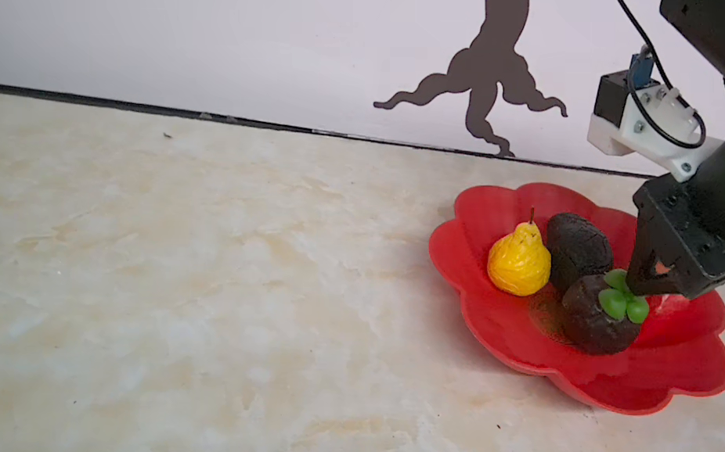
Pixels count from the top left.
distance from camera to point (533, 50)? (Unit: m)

The camera is 0.632 m from point (533, 50).

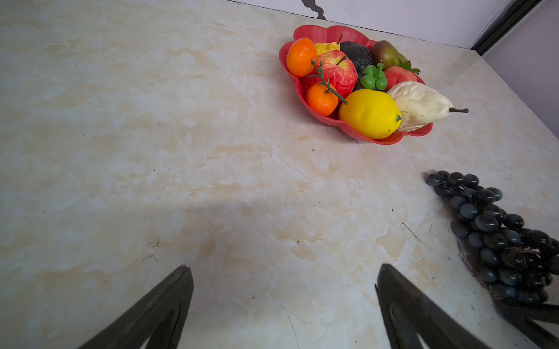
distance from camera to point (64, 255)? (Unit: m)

The camera is 0.164 m from point (64, 255).

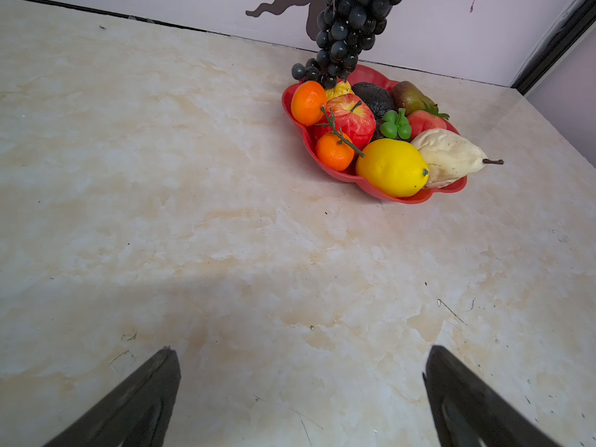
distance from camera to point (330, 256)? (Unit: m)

The camera is 0.272 m from point (330, 256).

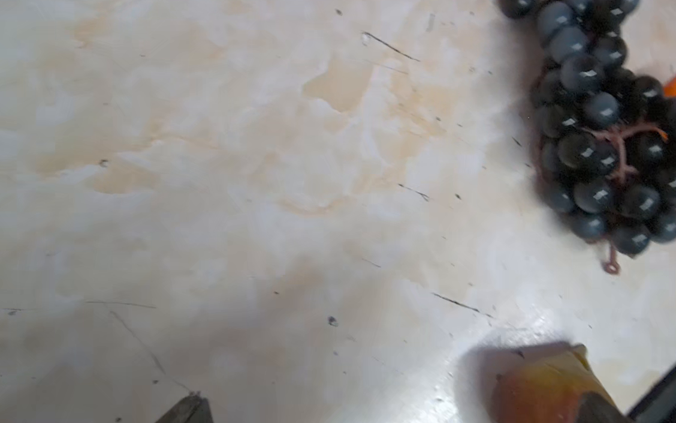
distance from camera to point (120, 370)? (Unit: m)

The camera is 0.182 m from point (120, 370).

